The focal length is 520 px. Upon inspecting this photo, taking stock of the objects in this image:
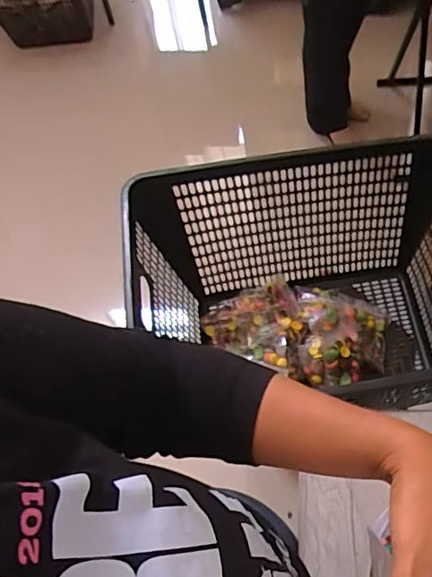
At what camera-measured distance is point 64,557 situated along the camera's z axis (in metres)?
0.212

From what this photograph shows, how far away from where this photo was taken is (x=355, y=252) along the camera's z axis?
3.418 ft

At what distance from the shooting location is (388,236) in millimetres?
1009

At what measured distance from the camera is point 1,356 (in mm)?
264

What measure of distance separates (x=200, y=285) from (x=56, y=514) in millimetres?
876

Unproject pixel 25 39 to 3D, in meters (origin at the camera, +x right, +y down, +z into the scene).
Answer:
(-0.684, -0.916, 2.357)

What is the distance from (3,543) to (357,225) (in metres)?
0.899

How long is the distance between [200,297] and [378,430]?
79.1cm

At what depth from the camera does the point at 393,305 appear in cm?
103.4

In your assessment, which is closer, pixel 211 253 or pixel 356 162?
pixel 356 162

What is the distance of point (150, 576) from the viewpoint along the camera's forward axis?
0.231 metres

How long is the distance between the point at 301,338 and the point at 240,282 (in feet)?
0.682

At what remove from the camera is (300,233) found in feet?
3.334

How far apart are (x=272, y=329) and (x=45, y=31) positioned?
1836 mm

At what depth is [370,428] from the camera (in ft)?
1.079

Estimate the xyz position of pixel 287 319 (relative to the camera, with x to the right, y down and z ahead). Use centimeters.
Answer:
(13.9, 6.4, 94.8)

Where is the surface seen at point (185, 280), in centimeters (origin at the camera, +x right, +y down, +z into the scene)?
(-4.9, -0.4, 107.5)

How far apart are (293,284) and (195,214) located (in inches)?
10.26

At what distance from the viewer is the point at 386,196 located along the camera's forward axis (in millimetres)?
932
